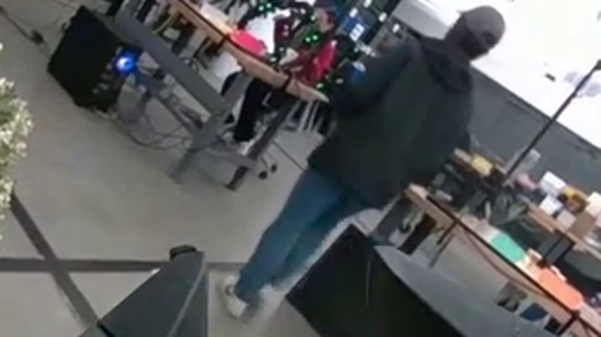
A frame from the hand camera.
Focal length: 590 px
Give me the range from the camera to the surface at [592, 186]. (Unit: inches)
It's 157 inches away.
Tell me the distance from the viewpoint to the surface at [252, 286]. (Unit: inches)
It's roughly 97 inches from the lens.
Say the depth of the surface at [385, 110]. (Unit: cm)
Maybe 212 centimeters.
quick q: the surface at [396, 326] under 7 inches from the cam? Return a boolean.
True
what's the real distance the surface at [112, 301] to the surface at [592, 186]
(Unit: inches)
I get 127 inches.
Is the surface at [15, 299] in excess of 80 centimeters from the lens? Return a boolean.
True
